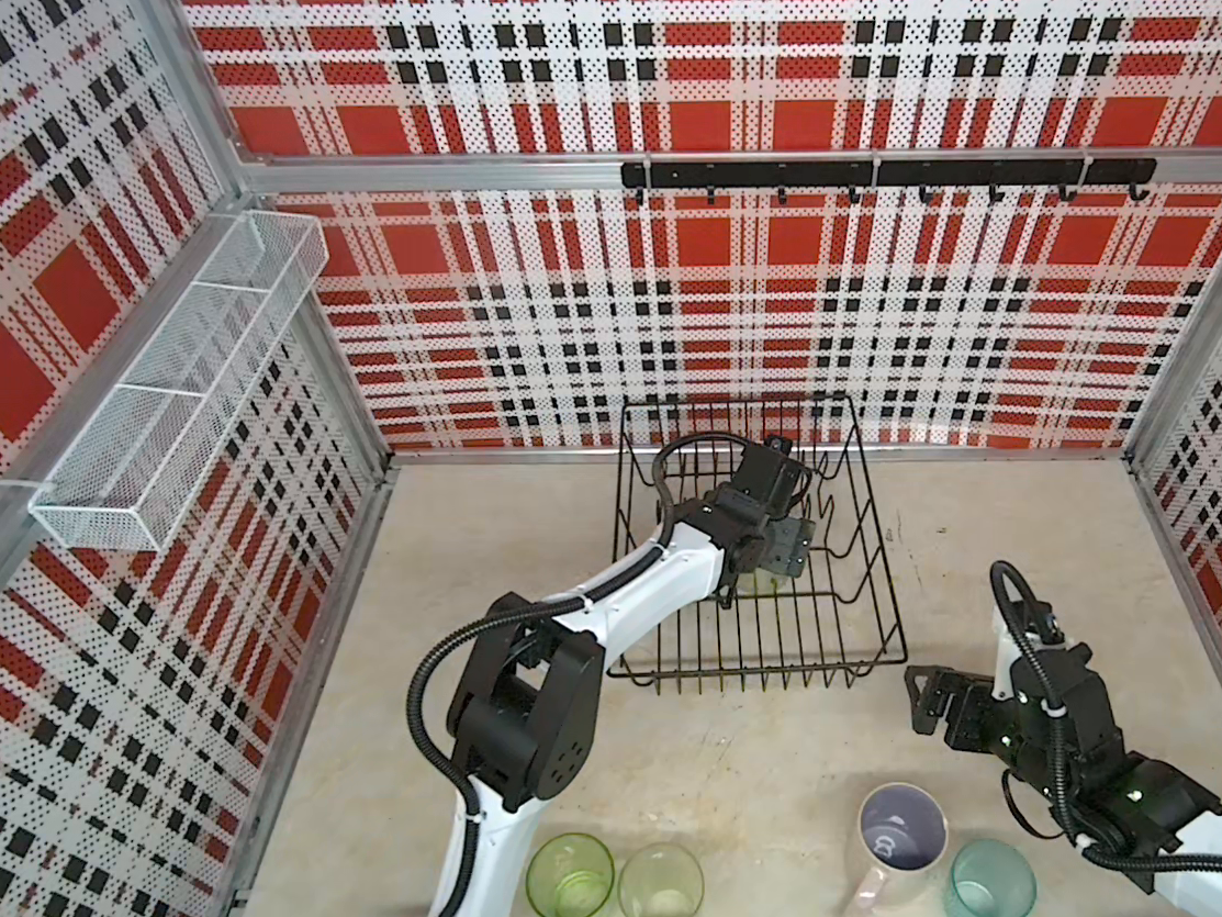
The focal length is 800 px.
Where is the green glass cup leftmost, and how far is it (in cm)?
(571, 872), 83.2 cm
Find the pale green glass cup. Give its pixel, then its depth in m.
(661, 873), 0.739 m
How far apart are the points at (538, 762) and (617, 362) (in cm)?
73.5
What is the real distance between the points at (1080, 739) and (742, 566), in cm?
31.3
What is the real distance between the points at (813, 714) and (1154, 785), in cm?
42.6
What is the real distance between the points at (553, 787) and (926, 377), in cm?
86.5
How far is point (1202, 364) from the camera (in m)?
1.097
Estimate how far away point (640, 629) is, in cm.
62.6
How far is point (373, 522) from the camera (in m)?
1.177
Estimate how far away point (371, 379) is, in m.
1.168
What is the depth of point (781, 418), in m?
1.167
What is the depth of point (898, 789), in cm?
78.5
